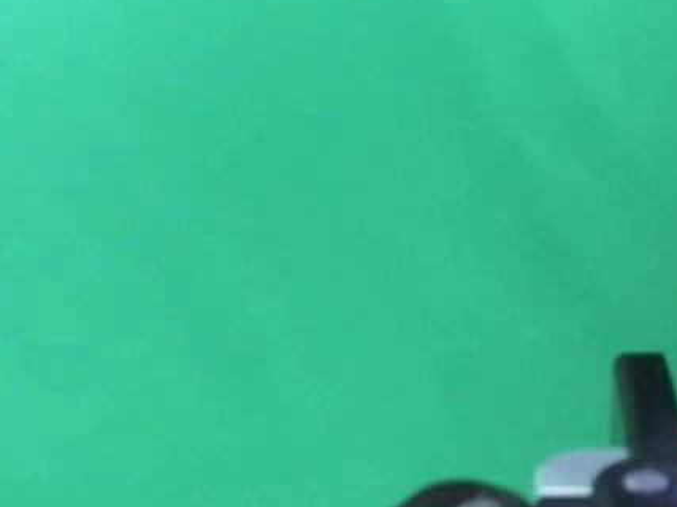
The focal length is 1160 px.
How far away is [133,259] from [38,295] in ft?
0.09

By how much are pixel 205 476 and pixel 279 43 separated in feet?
0.49

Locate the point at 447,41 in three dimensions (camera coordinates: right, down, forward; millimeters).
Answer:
(35, -66, 367)

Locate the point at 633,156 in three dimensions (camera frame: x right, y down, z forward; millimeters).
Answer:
(85, -28, 327)

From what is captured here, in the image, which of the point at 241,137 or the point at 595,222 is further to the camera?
the point at 241,137

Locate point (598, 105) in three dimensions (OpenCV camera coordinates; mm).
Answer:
(77, -44, 341)

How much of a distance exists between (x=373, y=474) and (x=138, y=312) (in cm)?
8.3

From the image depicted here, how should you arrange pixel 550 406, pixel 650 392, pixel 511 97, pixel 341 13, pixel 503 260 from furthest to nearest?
pixel 341 13 → pixel 511 97 → pixel 503 260 → pixel 550 406 → pixel 650 392

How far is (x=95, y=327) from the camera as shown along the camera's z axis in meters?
0.32

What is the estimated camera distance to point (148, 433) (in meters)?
0.30

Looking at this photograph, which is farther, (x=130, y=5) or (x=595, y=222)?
(x=130, y=5)

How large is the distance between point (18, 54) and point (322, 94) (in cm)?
10.1

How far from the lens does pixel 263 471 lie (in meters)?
0.29

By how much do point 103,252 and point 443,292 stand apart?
97 millimetres

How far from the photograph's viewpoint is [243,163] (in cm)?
35.0

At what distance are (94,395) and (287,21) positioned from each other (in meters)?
0.14

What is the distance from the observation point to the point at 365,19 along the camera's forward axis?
37.9cm

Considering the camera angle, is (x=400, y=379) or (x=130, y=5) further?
(x=130, y=5)

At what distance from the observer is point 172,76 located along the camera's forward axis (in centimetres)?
37.6

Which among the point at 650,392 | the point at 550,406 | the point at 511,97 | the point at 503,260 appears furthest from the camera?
the point at 511,97

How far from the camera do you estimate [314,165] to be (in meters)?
0.34

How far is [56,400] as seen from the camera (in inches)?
12.30

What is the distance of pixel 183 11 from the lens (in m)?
0.39
